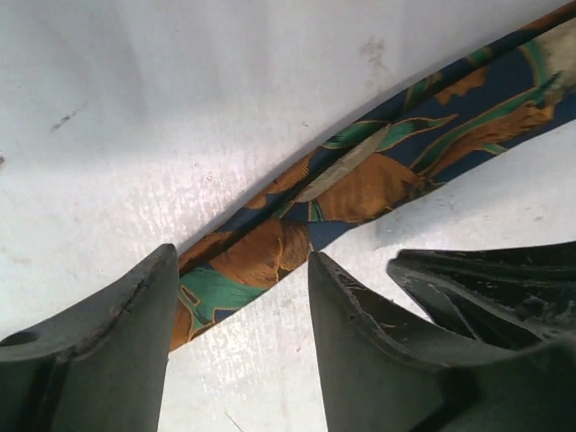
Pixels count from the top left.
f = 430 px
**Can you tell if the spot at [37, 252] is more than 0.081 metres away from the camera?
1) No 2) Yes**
2) Yes

